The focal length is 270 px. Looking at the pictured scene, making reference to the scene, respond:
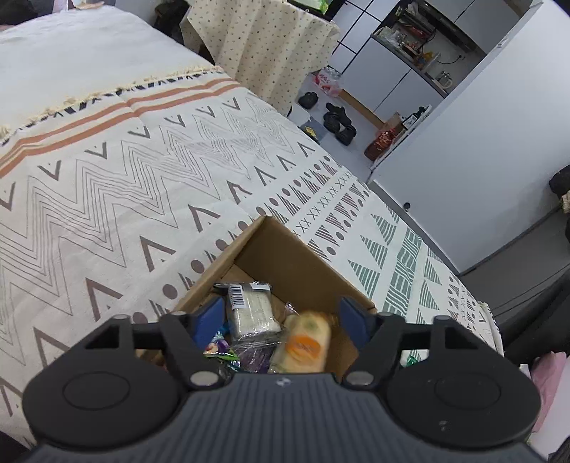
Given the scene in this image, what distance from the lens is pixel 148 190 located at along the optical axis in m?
0.310

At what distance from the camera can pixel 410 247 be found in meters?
0.551

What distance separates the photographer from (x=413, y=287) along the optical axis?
1.575 ft

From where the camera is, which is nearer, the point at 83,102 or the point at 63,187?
the point at 63,187

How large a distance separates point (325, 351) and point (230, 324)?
3.62 inches

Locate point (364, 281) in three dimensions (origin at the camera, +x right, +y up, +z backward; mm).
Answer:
(136, -75, -421)

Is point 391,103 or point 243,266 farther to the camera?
point 391,103

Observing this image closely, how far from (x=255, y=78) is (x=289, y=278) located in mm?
692

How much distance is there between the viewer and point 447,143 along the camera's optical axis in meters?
1.175

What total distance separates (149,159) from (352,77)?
8.218 feet

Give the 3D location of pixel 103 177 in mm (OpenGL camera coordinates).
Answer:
(-236, 79, -287)

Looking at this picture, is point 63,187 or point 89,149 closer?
point 63,187

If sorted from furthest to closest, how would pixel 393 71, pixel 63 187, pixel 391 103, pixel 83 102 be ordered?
pixel 391 103 > pixel 393 71 > pixel 83 102 > pixel 63 187

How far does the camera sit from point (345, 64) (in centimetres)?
249.2

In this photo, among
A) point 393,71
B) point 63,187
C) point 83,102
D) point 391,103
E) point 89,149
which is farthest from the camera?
point 391,103

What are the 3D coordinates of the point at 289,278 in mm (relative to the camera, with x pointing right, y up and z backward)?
(8, -45, -282)

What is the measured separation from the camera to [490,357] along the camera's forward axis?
54 mm

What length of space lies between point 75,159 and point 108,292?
0.676ft

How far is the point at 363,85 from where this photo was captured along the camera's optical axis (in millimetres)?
2189

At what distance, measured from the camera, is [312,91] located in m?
2.015

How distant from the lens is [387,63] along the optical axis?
193.8 centimetres

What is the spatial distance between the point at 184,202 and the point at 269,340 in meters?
0.205

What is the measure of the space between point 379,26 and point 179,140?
2.960 metres
